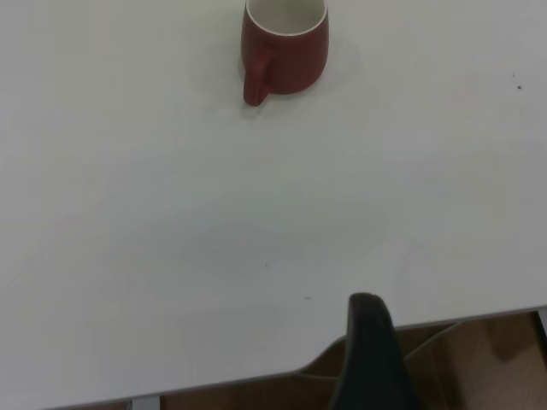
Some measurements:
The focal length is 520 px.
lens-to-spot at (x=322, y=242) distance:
494 millimetres.
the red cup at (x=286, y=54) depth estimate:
506 millimetres.
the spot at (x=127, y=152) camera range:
529 millimetres.
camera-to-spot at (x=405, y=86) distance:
571 millimetres.
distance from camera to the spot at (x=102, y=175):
517 millimetres.
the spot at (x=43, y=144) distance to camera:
530 millimetres.
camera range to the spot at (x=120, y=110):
549 millimetres.
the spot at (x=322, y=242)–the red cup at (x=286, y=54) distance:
184 millimetres.
